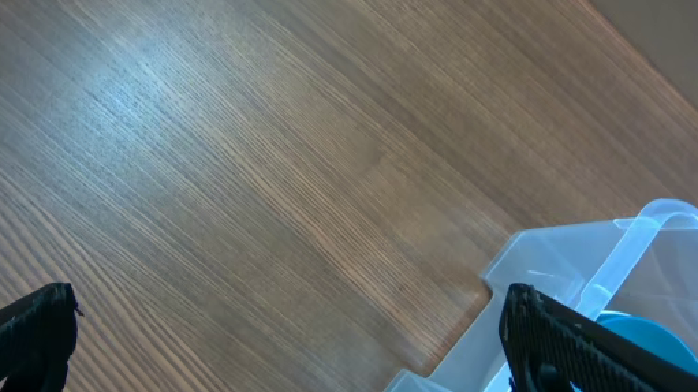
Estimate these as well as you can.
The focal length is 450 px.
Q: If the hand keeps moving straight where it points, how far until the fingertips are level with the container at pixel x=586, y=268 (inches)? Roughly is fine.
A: 6in more.
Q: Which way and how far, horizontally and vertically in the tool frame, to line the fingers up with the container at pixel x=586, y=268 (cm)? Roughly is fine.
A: Move the gripper 19cm to the right and 12cm down.
